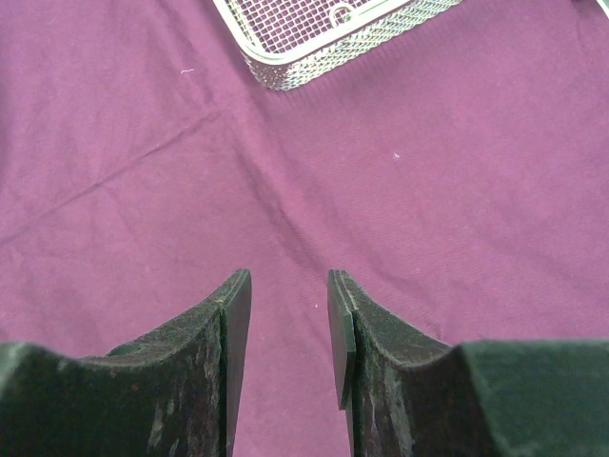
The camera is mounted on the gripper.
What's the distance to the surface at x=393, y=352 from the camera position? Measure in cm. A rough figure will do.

7 centimeters.

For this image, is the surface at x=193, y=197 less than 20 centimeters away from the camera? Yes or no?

No.

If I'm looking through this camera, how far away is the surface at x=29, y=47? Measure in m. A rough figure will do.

0.29 meters.

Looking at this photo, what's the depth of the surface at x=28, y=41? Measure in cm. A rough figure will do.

29 centimeters.

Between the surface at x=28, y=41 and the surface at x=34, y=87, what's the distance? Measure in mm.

36 millimeters.

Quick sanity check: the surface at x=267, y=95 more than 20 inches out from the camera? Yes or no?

No.

